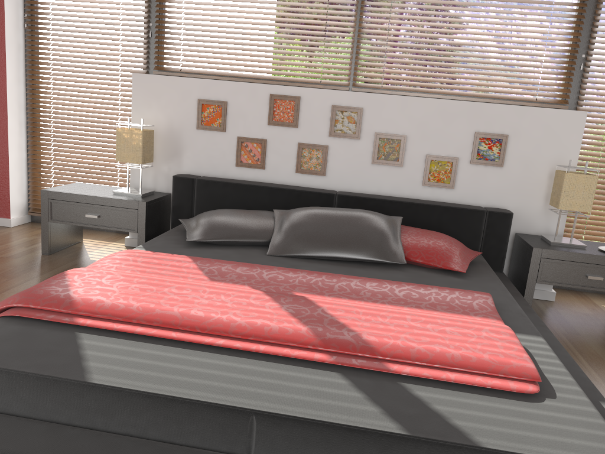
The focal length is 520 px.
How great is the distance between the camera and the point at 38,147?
4.03 metres

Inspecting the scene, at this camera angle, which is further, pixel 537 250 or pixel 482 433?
pixel 537 250

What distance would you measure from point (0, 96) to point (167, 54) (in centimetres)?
126

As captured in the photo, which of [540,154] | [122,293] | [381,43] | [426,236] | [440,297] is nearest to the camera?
[122,293]

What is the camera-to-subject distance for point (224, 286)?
2.03 m

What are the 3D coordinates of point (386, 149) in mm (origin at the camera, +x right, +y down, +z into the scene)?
(540, -499, 3364)

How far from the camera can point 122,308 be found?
173 centimetres

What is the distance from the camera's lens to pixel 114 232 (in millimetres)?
4092

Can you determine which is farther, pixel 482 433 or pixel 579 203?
pixel 579 203

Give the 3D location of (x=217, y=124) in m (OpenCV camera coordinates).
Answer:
(-0.57, -0.68, 3.49)

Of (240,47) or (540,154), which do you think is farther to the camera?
(240,47)

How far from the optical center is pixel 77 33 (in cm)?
386

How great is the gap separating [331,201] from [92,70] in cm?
210

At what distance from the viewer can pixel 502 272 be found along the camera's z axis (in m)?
3.24

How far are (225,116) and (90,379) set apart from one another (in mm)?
2387

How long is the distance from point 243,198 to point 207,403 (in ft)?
7.09

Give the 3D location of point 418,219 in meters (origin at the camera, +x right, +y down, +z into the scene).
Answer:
(0.72, -0.05, 3.24)

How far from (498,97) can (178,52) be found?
2250 mm

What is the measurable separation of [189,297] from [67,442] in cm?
67

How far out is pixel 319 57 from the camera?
12.0 ft

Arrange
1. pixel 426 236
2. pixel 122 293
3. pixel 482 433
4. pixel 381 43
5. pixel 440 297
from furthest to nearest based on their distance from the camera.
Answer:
pixel 381 43 → pixel 426 236 → pixel 440 297 → pixel 122 293 → pixel 482 433

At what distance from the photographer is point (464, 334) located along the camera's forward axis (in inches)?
69.5

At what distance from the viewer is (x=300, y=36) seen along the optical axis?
3.58 meters
